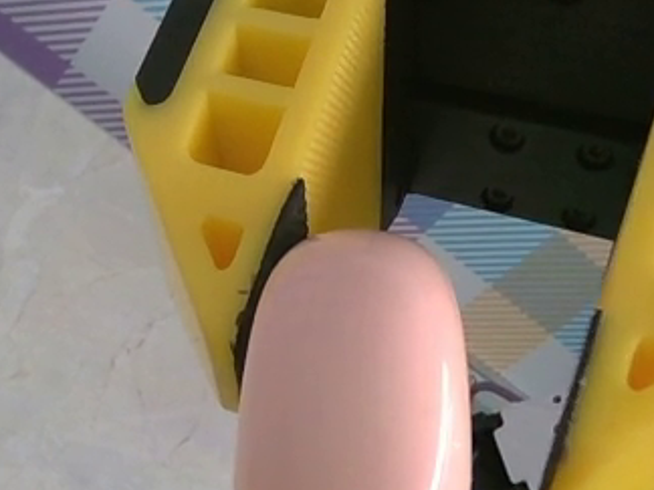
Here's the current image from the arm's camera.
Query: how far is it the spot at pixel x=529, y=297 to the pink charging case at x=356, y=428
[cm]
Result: 75.0 cm
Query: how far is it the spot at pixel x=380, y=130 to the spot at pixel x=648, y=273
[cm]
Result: 5.3 cm
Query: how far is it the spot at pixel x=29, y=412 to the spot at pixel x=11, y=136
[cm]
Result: 23.4 cm
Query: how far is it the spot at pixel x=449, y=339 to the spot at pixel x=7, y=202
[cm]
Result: 53.2 cm
